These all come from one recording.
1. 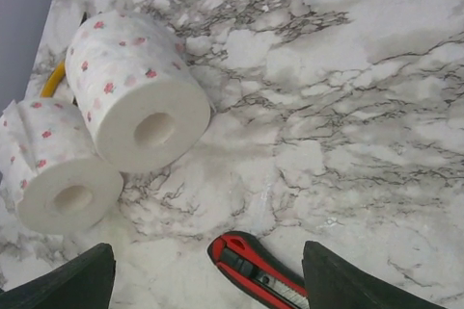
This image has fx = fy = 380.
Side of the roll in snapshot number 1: left.
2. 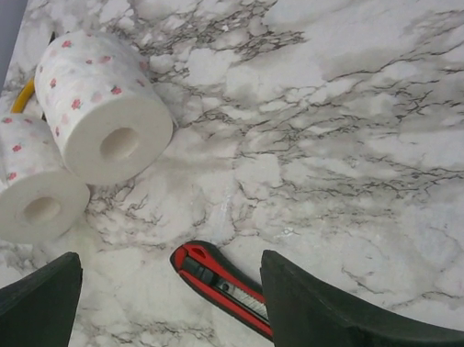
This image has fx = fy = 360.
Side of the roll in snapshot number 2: left.
